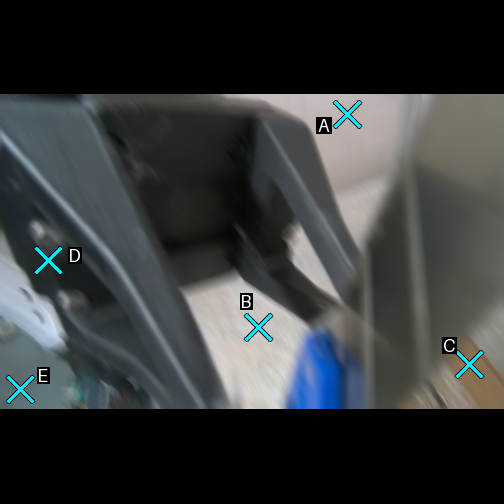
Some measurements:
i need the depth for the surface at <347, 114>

Approx. 67.9 cm.

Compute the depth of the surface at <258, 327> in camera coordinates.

Approx. 50.1 cm.

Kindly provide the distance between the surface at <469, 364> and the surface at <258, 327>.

Approx. 33.3 cm.

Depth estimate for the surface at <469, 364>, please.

Approx. 22.6 cm.

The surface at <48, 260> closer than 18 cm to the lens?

Yes.

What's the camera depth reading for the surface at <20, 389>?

Approx. 53.2 cm.

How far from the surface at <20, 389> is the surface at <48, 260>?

Approx. 61.9 cm.

